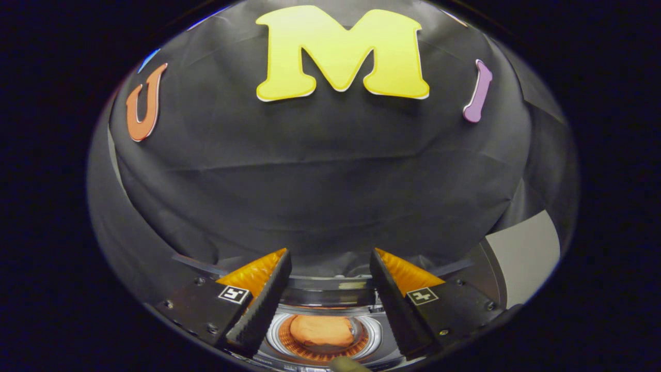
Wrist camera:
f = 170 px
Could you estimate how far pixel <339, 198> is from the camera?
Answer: 43.5 cm
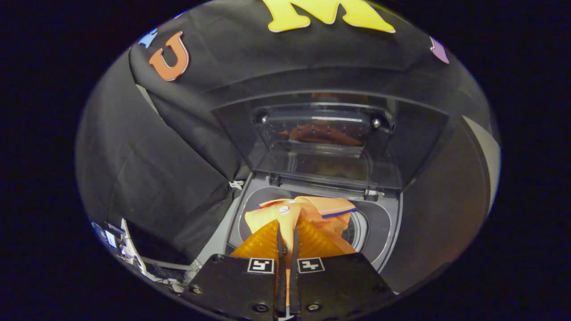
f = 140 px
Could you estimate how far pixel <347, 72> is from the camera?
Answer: 31.8 cm
